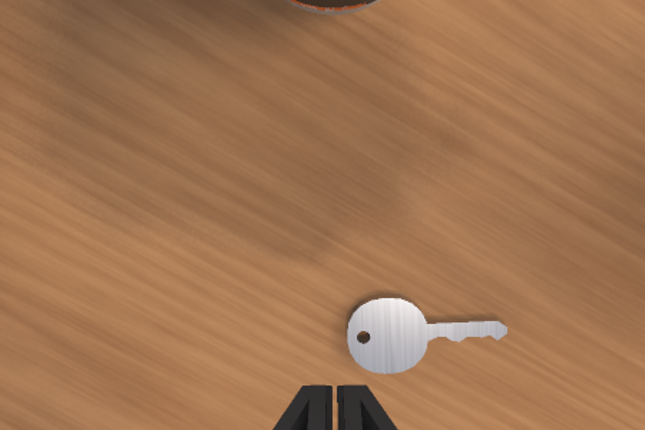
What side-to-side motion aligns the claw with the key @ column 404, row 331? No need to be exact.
Roughly 0.02 m right for the key @ column 404, row 331.
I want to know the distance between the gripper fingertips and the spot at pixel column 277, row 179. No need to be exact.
Estimated at 0.08 m.
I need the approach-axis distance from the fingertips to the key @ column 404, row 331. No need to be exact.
0.06 m in the pointing direction.
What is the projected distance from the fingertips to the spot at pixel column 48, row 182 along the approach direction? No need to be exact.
The spot at pixel column 48, row 182: 0.07 m.
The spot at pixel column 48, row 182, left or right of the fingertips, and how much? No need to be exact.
About 0.08 m left.
